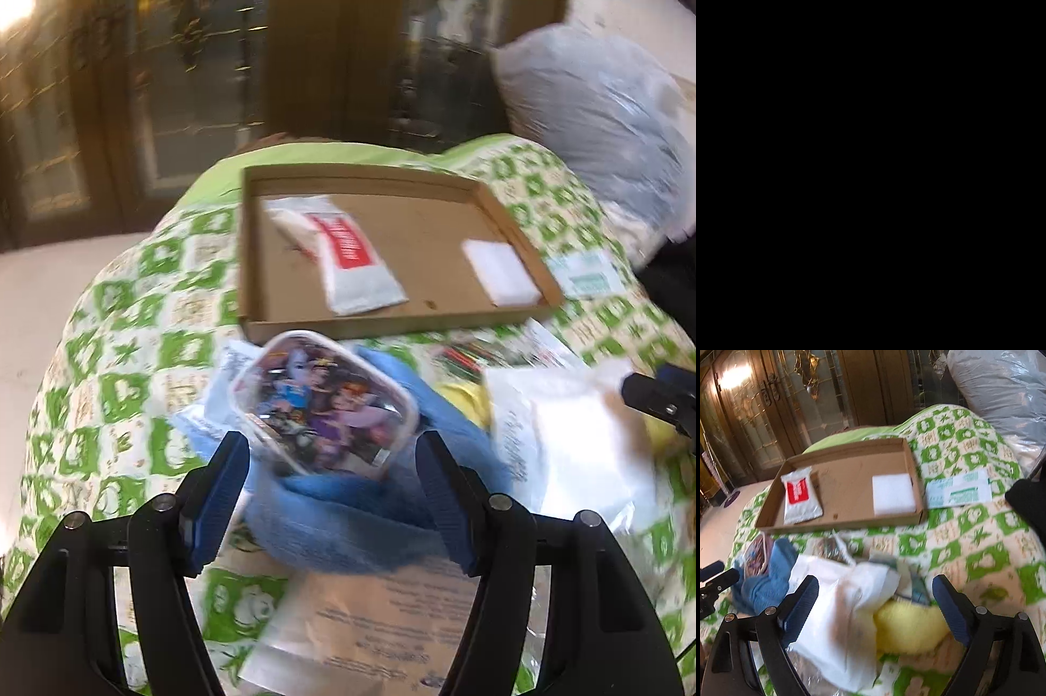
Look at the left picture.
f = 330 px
Along the viewing direction, how far away is the blue towel at 349,514? In cm, please.
Roughly 12.3 centimeters.
depth from camera for the surface at 547,226
In cm, please.
I'd estimate 35.7 centimeters.
Please tell me the depth of the surface at 174,389 as seen from the camera. In cm, please.
Estimated at 19.7 centimeters.
